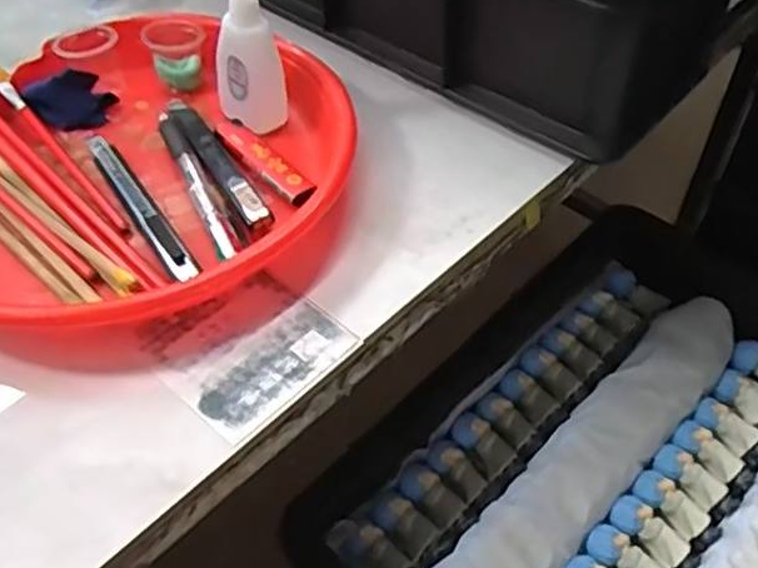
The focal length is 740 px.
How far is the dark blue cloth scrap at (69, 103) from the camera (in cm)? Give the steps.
Opposite edges: (22, 99), (118, 99)
Physical size parallel to the image plane ≈ 6.0 cm
Size in pixels = 118 − 22 = 96 px
Distance = focal length × physical size ÷ size in pixels = 740 × 6.0 ÷ 96 = 46.2 cm
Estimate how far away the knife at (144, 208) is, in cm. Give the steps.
Opposite edges: (91, 136), (191, 279)
Physical size parallel to the image plane ≈ 9.7 cm
Size in pixels = √((191 − 91)² + (279 − 136)²) = 174 px
Distance = focal length × physical size ÷ size in pixels = 740 × 9.7 ÷ 174 = 41.3 cm
